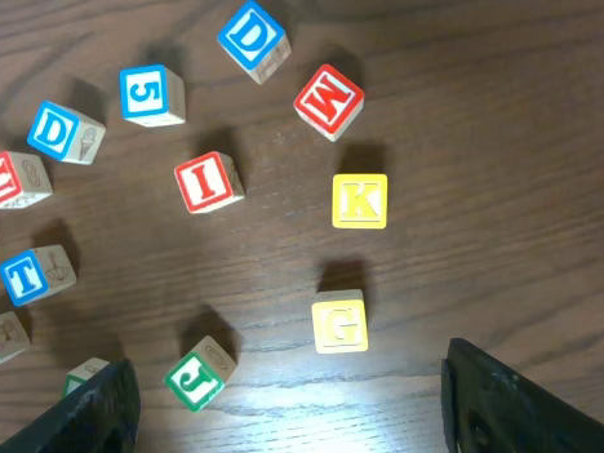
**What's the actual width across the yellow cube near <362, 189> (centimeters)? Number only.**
2.9

